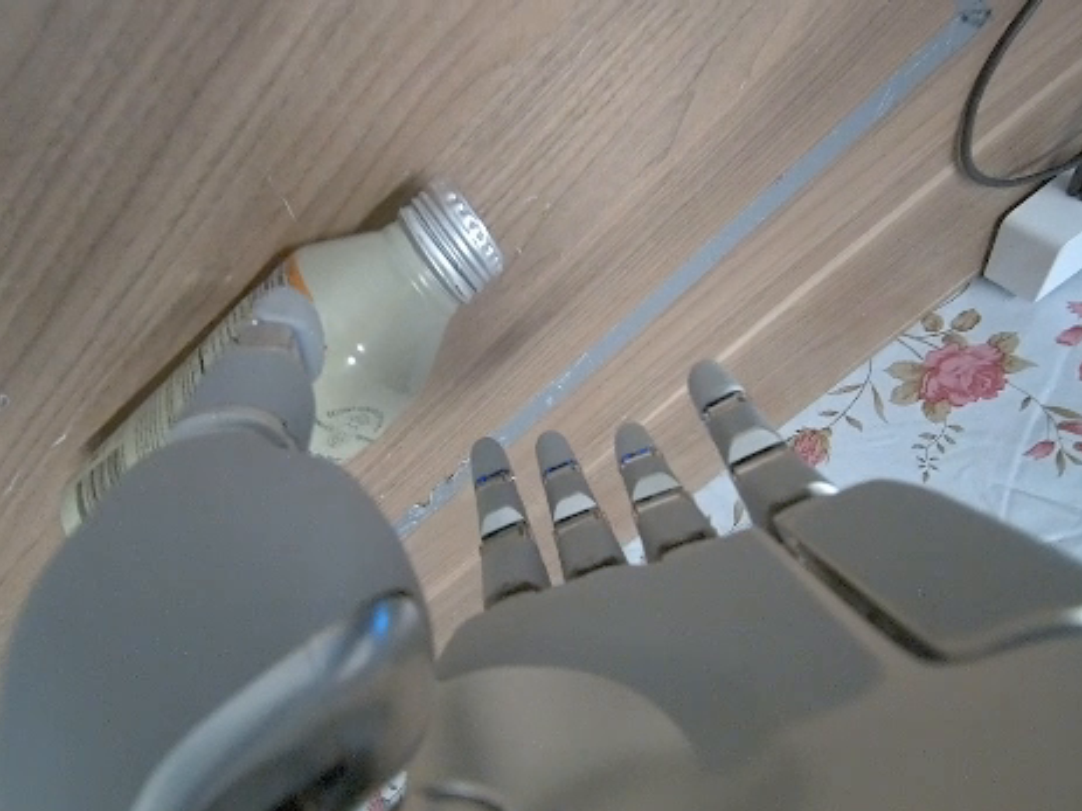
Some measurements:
Please work out how wide the ribbed metal cap at (452, 237) is. Give it in centimeters. Leave out the unit.
Answer: 2.3
Estimate the real-world distance between the bottle at (389, 279) and the ribbed metal cap at (452, 237). Give it in centimeters. Leave out the unit.
Answer: 2.4
